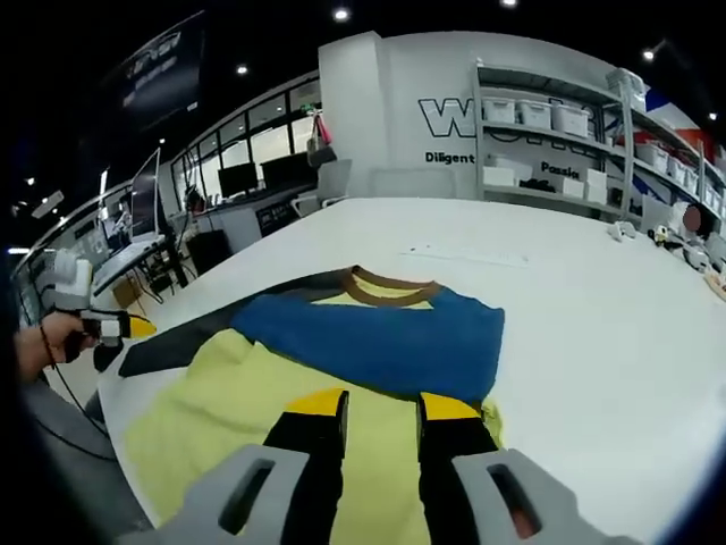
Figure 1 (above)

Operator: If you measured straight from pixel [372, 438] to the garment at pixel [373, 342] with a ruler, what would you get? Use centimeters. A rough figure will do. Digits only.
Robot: 11
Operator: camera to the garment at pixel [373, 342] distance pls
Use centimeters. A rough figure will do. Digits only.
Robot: 25
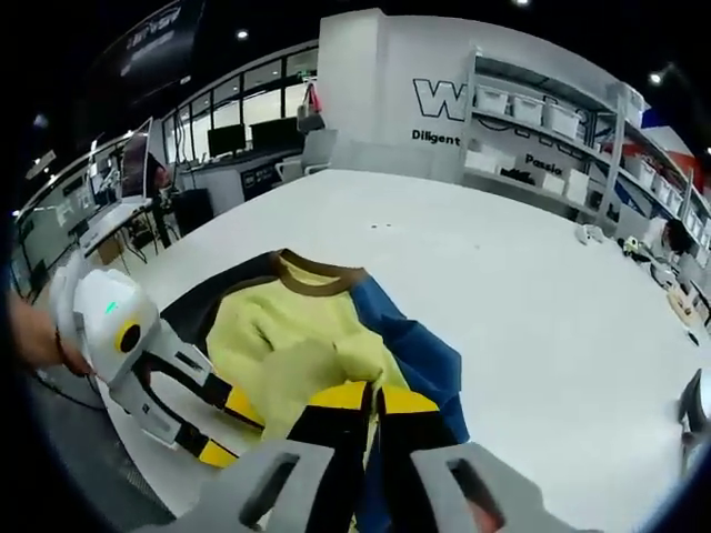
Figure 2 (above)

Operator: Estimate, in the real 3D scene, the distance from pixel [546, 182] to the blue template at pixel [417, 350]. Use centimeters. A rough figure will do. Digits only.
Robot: 228
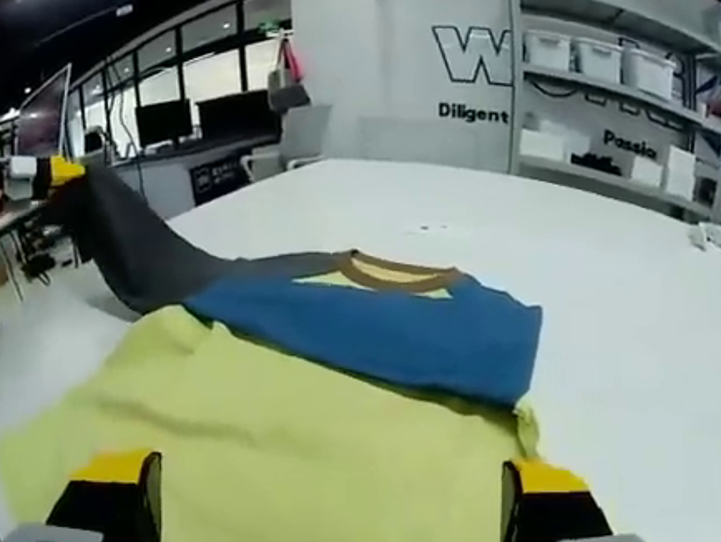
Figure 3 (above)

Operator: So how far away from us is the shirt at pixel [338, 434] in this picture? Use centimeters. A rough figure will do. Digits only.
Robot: 20
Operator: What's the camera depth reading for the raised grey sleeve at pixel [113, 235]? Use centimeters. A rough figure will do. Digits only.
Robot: 31
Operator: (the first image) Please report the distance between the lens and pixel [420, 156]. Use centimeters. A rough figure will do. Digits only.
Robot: 233
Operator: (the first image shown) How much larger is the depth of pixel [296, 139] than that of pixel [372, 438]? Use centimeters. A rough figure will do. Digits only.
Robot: 294
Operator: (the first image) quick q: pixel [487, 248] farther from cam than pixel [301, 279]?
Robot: Yes
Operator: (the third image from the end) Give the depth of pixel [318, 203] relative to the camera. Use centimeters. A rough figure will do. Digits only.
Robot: 226
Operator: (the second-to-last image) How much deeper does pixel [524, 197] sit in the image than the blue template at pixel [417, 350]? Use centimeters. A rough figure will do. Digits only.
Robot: 173
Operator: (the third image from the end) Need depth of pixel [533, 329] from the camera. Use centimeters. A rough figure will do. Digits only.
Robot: 24
